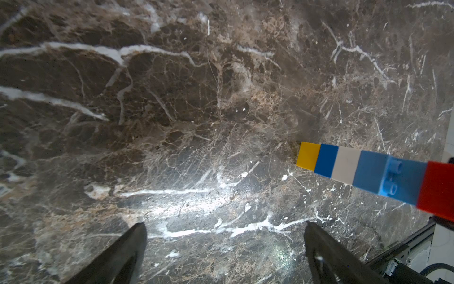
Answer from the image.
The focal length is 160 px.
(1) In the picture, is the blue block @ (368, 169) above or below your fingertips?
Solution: above
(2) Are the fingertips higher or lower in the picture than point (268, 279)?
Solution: higher
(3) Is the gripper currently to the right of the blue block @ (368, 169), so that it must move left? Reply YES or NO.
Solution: NO
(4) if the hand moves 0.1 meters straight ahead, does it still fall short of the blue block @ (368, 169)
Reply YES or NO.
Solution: NO
